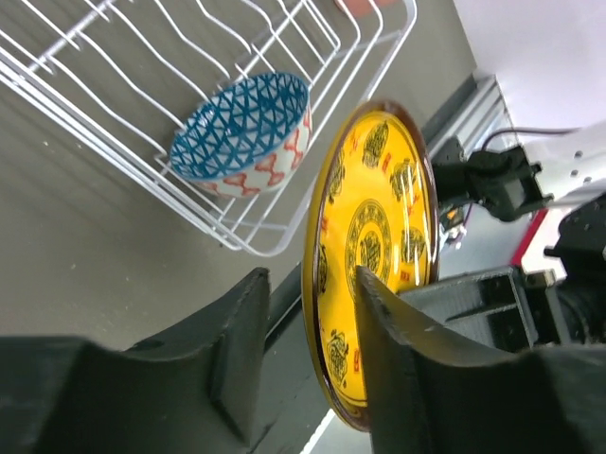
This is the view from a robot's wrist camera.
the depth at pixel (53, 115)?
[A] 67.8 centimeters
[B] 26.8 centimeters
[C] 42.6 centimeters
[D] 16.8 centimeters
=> B
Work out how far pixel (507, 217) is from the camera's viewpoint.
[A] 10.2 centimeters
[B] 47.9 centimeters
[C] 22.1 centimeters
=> B
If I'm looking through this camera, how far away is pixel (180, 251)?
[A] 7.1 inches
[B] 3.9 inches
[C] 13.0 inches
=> C
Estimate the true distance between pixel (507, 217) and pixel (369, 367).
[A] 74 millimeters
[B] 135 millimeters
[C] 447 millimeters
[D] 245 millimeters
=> C
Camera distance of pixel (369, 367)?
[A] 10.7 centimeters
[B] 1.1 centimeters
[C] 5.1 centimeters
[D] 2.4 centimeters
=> A
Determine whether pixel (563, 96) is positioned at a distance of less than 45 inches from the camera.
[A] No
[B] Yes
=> B
